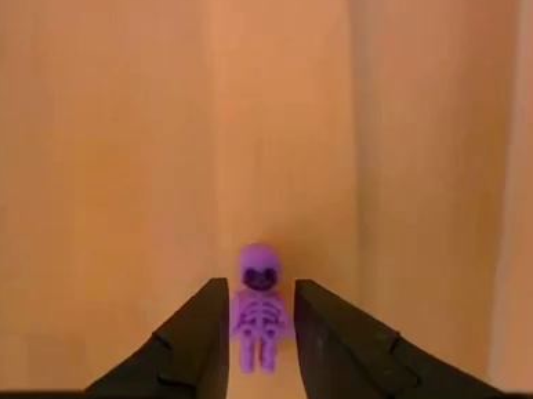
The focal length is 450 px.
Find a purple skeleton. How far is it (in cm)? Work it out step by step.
Position in the image: (260, 318)
Endpoints: (260, 243), (260, 362)
Size in pixels = 362 - 243 = 119 px
True size ≈ 3.2 cm
Distance = focal length · true size / size in pixels = 450 · 3.2 / 119 = 12.1 cm
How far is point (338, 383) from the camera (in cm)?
7.2
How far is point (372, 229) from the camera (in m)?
0.120
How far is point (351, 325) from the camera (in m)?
0.079
